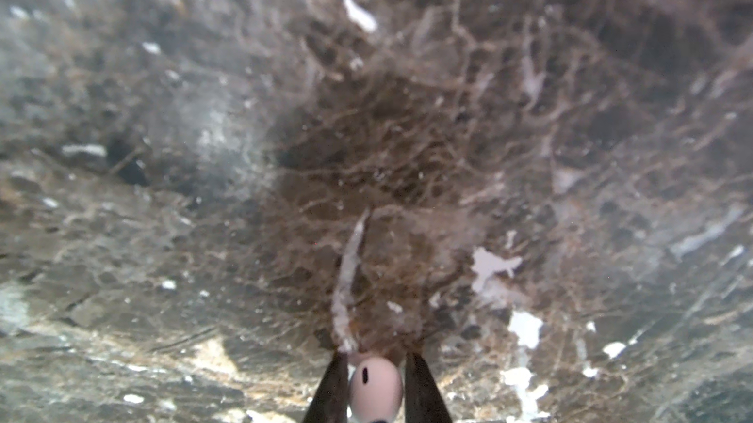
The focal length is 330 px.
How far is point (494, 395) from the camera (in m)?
0.102
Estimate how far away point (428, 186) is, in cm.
6.7
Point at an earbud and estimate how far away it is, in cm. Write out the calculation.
Pixel: (376, 388)
Endpoints: (349, 393), (402, 393)
Size in the image = 402 - 349 = 53 px
Physical size ~ 1.4 cm
Depth = focal length * physical size / size in the image = 330 * 1.4 / 53 = 8.7 cm
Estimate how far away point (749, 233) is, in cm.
7.3
